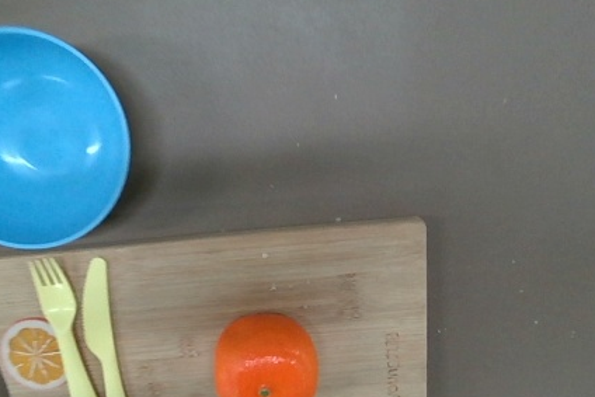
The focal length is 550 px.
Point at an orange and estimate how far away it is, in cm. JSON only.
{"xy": [264, 368], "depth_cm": 35.1}
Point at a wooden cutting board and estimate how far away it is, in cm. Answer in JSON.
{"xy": [345, 286], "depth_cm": 39.6}
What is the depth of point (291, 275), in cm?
39.4
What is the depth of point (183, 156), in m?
0.387
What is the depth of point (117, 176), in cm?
35.1
